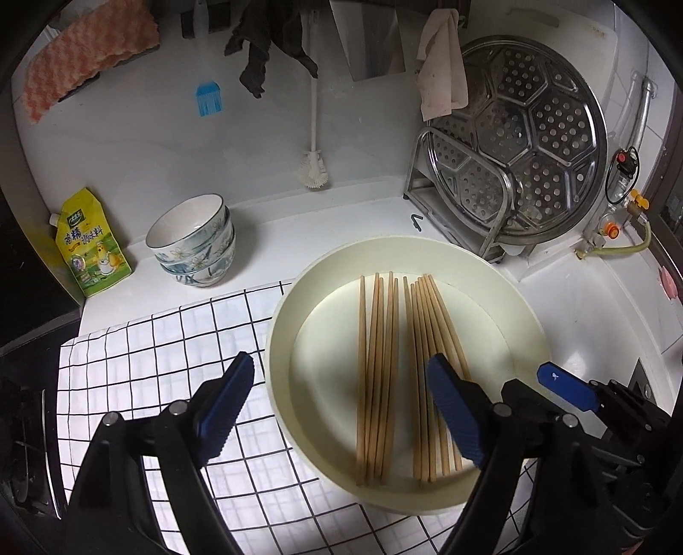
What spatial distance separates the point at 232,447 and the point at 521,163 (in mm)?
481

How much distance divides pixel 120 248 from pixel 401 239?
17.68 inches

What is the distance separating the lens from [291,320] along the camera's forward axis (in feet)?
0.853

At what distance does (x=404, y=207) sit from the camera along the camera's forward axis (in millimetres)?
483

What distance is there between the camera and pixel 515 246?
30.8cm

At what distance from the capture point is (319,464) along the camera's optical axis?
0.167 m

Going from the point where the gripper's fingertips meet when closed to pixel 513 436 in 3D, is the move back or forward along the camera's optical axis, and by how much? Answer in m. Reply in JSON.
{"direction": "back", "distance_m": 0.071}

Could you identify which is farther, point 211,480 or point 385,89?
point 385,89

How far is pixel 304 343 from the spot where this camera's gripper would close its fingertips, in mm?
151

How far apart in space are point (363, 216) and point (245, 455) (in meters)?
0.409

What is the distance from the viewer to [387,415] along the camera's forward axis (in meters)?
0.228

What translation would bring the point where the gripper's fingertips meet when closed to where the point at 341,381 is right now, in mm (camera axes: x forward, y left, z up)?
(120, -1, -60)

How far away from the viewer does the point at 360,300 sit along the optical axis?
1.018 ft

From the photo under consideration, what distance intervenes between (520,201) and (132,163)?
551 millimetres

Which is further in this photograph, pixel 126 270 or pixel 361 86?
pixel 126 270

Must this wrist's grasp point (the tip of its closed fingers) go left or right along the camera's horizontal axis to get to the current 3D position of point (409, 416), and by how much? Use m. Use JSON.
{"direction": "right", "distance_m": 0.067}

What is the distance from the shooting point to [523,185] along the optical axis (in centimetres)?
26.5

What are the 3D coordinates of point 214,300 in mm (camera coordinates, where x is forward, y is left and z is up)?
(308, 163, -18)

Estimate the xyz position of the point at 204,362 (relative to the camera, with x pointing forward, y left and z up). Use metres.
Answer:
(0.273, 0.163, -0.091)

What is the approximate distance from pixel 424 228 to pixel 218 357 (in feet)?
1.270

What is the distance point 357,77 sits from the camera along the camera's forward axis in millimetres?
274

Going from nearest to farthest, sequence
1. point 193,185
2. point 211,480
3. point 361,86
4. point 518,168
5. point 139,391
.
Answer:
point 211,480
point 139,391
point 518,168
point 361,86
point 193,185

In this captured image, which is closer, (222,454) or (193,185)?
(222,454)

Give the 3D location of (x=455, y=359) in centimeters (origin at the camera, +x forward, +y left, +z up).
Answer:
(26.7, -12.9, -8.2)

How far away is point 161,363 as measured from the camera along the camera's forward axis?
26.3 centimetres

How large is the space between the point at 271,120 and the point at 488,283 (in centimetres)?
37.2

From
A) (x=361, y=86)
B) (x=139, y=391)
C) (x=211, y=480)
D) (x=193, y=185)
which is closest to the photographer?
(x=211, y=480)
